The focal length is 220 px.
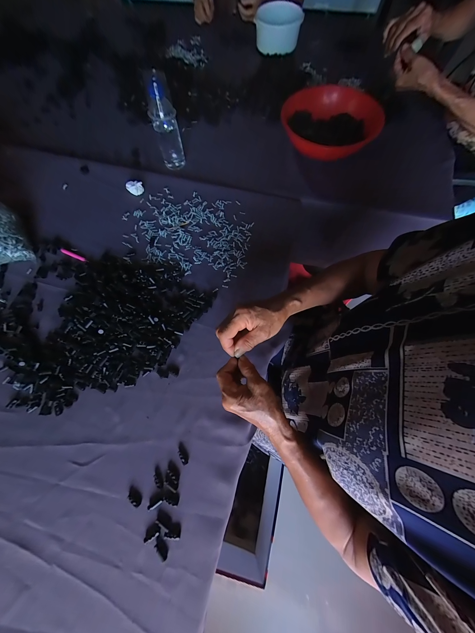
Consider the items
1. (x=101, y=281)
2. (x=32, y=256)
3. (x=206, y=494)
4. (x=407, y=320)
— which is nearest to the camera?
(x=407, y=320)

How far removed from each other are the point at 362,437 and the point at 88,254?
61.8cm

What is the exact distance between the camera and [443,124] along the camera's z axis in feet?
1.91

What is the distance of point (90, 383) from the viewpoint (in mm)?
404

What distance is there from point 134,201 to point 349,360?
59.8 cm

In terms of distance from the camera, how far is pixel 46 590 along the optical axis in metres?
0.32

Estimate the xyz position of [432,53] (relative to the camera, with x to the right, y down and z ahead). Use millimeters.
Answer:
(534, -720, 594)

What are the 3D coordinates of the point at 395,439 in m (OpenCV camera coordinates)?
(0.146, 0.114, 0.200)

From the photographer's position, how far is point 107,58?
2.727ft

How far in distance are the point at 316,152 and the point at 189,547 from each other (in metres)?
0.85

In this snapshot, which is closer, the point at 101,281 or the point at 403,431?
the point at 403,431

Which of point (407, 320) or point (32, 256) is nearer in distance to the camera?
point (407, 320)

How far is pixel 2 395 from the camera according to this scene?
407 mm

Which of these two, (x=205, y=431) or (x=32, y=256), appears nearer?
(x=205, y=431)

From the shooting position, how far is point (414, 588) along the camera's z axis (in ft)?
0.62

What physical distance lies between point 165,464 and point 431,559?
34.4cm

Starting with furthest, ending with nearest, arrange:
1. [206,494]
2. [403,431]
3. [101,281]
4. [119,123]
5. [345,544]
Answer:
[119,123] > [101,281] > [206,494] > [345,544] > [403,431]

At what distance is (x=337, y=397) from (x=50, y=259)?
64.8cm

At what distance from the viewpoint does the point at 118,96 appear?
2.393 feet

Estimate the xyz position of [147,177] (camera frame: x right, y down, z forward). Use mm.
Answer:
(-240, -371, 579)

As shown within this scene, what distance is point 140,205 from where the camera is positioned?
54.9cm

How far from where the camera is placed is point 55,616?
1.022ft

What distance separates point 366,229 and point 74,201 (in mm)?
753
